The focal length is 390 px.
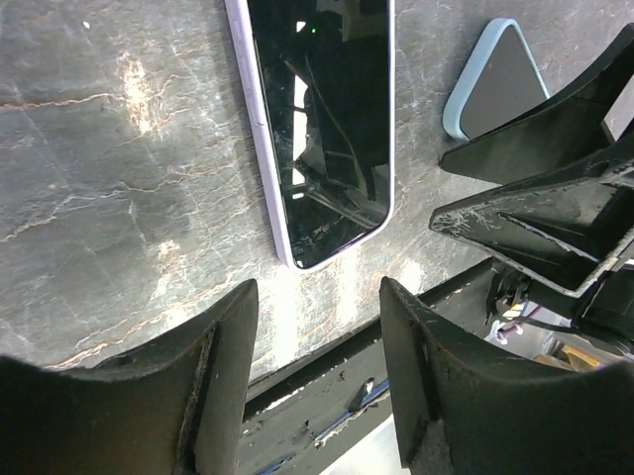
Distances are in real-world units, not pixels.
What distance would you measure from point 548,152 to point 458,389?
0.223m

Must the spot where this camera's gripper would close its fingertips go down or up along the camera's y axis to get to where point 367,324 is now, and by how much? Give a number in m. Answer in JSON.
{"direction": "down", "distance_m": 0.044}

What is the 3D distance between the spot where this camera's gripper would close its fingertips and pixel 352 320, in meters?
0.129

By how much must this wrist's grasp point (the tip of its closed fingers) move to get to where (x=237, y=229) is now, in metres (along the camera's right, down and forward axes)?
(-0.037, -0.023, 0.027)

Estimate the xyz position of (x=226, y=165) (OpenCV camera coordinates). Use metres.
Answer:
(-0.040, -0.030, 0.160)

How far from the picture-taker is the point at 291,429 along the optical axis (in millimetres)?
271

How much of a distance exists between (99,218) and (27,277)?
0.029 m

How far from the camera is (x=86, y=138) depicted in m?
0.123

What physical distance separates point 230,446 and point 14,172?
0.102m

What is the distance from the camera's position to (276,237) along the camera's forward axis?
186 millimetres

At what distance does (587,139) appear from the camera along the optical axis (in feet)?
0.741

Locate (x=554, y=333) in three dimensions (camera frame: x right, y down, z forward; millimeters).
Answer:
(467, 191, 777)

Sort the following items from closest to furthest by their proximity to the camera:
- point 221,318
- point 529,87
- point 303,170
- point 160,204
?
point 221,318 < point 160,204 < point 303,170 < point 529,87

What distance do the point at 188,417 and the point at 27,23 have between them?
4.38 inches

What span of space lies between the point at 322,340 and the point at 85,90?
193mm

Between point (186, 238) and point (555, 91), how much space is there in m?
0.346

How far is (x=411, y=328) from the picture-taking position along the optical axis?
9.7 centimetres

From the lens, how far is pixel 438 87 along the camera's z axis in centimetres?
23.0

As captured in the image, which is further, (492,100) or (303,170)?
(492,100)

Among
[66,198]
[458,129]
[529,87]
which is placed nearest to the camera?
[66,198]

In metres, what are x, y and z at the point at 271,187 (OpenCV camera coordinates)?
(-0.022, -0.022, 0.168)

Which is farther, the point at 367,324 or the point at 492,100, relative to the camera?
the point at 367,324

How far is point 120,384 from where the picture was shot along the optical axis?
0.160 ft

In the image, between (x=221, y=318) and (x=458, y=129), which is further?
(x=458, y=129)

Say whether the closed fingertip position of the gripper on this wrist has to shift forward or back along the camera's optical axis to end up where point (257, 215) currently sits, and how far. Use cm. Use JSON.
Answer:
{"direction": "forward", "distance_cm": 3.1}

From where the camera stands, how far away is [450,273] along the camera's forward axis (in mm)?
346

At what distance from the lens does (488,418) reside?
54 millimetres
